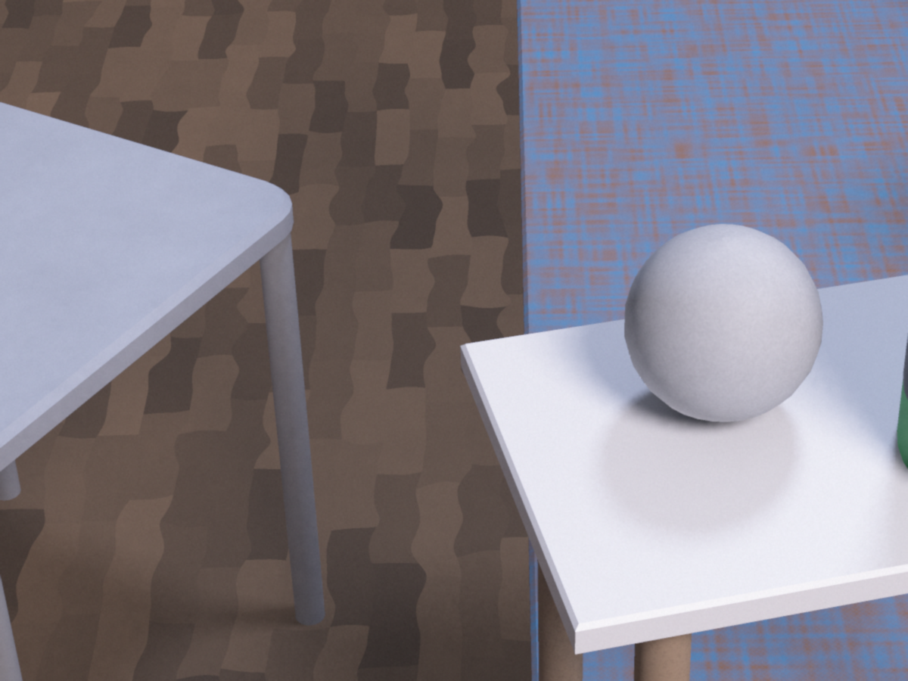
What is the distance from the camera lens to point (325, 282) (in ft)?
7.921

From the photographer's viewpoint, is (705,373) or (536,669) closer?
(705,373)

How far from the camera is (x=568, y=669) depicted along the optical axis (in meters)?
0.524

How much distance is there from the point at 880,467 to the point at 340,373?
1841 millimetres

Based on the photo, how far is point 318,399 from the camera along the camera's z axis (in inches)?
87.64

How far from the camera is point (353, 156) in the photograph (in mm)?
2656

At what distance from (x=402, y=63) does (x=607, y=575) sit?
8.182 feet

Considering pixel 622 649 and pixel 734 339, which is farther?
pixel 622 649

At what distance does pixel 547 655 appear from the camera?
522 mm

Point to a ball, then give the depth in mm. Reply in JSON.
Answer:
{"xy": [723, 323], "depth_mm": 422}

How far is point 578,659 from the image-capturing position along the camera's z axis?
0.524 meters

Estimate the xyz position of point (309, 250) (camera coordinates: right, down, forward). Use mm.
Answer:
(-174, -108, 2472)

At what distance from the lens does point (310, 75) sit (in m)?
2.844

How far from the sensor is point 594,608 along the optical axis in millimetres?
402

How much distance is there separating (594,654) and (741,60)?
46.5 cm

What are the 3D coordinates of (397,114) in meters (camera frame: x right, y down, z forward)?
(-0.076, -0.303, 2.744)

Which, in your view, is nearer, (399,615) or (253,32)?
(399,615)

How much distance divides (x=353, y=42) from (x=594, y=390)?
8.218 ft
